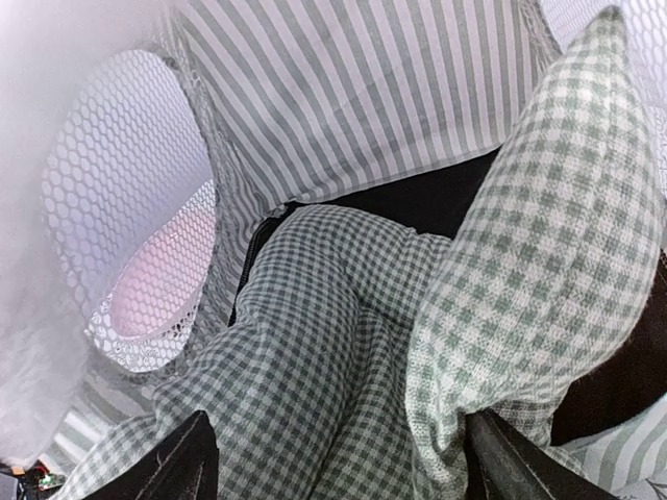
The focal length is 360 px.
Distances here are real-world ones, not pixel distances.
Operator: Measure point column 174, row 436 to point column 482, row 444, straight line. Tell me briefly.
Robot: The distance is about 8.1 centimetres.
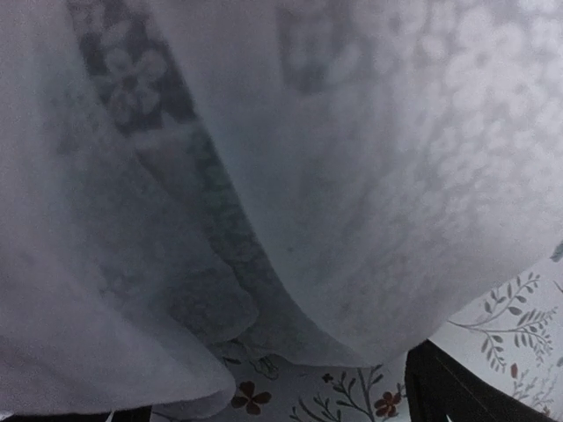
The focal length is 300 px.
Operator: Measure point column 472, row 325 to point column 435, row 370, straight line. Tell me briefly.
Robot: The distance is about 6.3 centimetres.
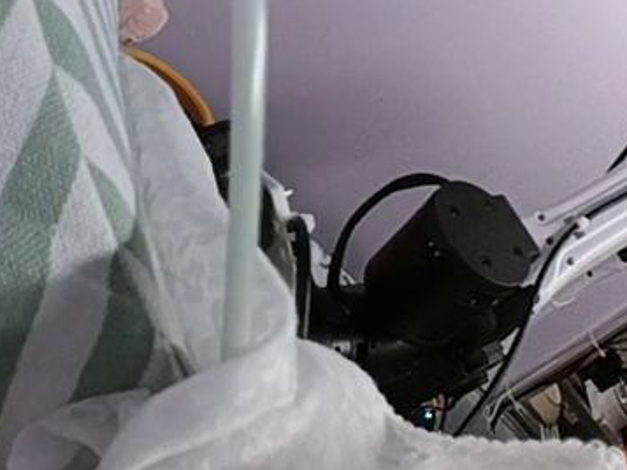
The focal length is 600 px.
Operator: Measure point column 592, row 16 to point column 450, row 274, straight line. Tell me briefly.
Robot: The distance is about 58.1 centimetres.
